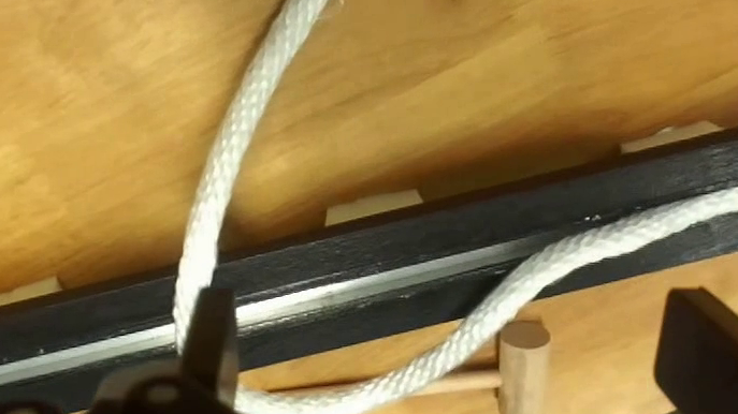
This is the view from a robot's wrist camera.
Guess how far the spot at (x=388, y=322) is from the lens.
40 cm
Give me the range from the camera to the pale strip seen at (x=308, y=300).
39 cm
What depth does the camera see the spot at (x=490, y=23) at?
40 cm
